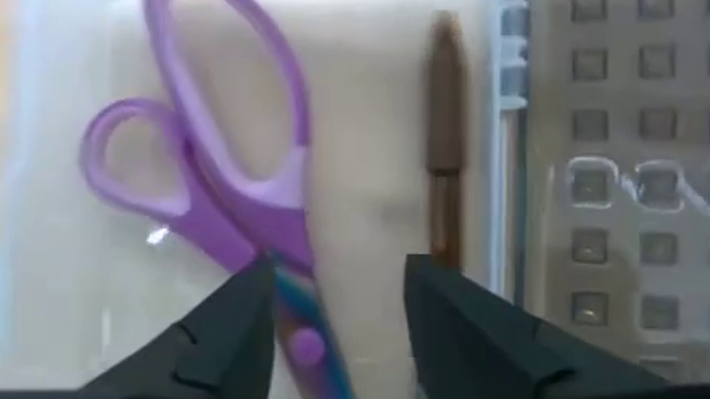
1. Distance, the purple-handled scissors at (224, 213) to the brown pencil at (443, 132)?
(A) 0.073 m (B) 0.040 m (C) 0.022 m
A
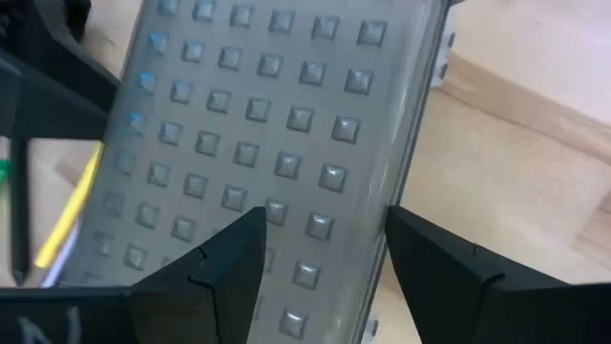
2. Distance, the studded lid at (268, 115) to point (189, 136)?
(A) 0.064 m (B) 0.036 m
B
